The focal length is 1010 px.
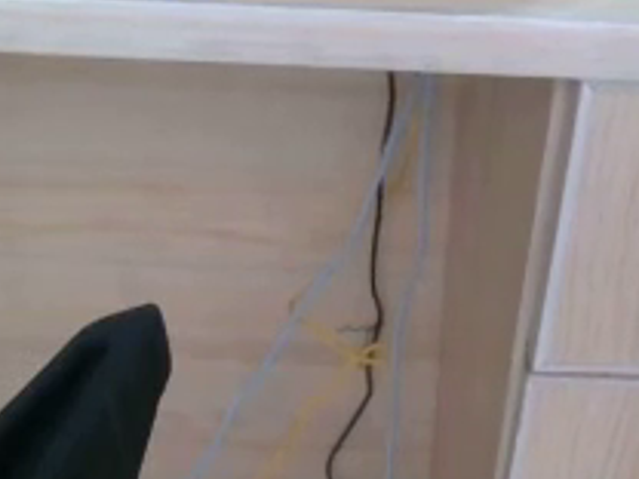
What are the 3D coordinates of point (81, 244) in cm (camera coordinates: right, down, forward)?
(-22.0, 0.8, 100.8)

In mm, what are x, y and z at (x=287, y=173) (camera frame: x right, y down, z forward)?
(-26, -56, 926)

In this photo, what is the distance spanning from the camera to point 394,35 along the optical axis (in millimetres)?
295

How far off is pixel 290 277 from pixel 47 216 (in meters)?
0.226

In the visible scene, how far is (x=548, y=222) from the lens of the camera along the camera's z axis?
34.4 cm

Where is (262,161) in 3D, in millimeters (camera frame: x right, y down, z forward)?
(-47, -66, 923)

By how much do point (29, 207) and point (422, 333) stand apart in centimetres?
38.8

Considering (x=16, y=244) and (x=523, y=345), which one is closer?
(x=523, y=345)

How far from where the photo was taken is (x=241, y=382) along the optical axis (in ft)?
3.635

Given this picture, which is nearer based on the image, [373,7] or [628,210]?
[373,7]

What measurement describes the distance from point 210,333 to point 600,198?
76.7 centimetres

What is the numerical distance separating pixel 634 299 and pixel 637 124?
0.081 metres

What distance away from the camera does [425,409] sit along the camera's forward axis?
1.102 meters

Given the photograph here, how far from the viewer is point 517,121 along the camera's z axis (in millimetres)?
391

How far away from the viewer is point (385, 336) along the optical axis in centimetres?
104.0

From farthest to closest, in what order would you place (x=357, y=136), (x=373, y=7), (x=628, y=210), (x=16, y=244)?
(x=16, y=244) > (x=357, y=136) > (x=628, y=210) > (x=373, y=7)

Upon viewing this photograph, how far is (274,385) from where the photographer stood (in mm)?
1106

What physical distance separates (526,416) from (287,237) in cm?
57.4

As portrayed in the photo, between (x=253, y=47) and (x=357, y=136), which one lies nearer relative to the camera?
(x=253, y=47)

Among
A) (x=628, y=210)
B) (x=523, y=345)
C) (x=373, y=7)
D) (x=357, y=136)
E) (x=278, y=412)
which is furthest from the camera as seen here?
(x=278, y=412)

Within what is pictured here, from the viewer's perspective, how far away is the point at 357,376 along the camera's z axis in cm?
108.1

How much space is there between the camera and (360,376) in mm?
1081

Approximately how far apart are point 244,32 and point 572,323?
16.4 cm
